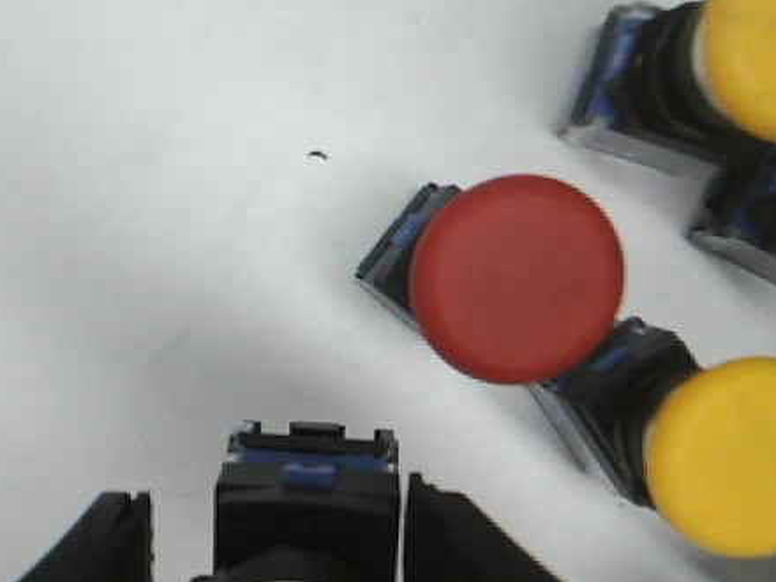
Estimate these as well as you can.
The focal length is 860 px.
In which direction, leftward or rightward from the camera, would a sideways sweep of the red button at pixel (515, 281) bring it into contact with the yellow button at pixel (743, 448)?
rightward
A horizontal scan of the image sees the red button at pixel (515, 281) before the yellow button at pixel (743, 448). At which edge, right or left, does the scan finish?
right
